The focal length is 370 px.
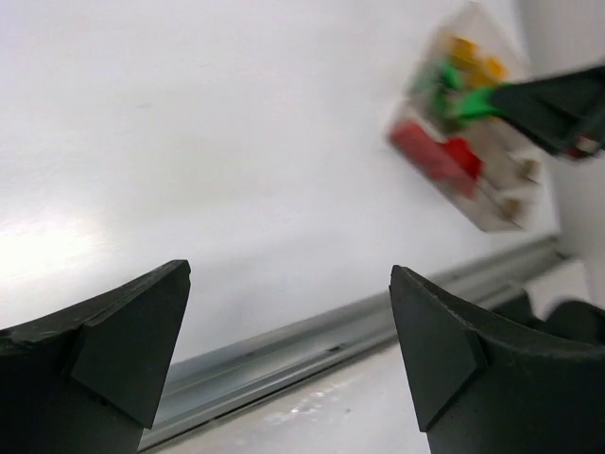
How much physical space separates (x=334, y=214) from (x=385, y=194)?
0.084 meters

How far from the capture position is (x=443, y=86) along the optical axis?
50.5 centimetres

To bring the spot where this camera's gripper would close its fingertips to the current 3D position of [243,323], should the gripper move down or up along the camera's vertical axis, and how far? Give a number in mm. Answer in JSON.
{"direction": "down", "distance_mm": 76}

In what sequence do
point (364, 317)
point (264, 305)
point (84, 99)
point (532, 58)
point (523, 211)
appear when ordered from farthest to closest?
point (532, 58) > point (523, 211) > point (364, 317) > point (264, 305) > point (84, 99)

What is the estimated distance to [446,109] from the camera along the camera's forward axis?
0.521 meters

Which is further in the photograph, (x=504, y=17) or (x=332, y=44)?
(x=504, y=17)

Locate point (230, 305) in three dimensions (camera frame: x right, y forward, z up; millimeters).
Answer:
(-71, 363, -74)

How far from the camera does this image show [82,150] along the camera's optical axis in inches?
12.32

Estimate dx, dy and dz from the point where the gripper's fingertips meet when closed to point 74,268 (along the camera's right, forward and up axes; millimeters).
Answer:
(-182, 153, -14)

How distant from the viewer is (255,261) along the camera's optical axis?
1.247 feet

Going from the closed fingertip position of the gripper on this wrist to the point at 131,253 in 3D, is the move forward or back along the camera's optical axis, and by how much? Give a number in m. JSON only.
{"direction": "forward", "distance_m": 0.175}

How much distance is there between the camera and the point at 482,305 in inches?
21.44

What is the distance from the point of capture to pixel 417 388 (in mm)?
114

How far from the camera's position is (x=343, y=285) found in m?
0.430

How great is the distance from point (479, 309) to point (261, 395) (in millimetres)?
331

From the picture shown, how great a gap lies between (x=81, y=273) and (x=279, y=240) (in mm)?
184

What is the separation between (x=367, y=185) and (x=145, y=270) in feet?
0.889

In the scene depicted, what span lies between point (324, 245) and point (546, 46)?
60.3cm

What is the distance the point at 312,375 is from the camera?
409 millimetres

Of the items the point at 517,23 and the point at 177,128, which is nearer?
the point at 177,128

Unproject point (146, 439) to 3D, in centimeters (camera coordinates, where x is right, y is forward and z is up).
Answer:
(-13.8, 32.4, -18.4)

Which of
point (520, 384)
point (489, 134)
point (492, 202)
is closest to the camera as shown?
point (520, 384)

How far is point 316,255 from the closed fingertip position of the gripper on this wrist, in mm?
267

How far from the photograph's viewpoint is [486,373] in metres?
0.071

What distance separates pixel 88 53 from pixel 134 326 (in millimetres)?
317

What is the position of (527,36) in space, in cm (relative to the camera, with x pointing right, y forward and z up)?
(42.5, 69.2, 36.5)

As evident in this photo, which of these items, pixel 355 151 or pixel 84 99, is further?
pixel 355 151
